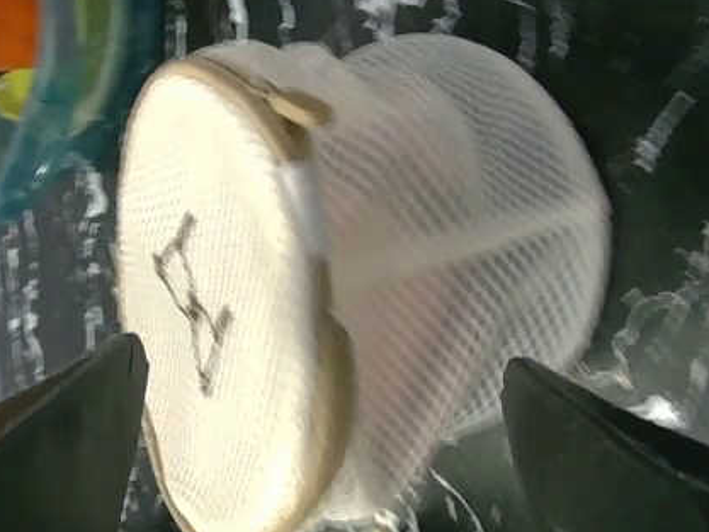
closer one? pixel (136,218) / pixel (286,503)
pixel (286,503)
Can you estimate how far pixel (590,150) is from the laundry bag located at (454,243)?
about 76 mm
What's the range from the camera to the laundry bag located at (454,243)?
about 209 mm
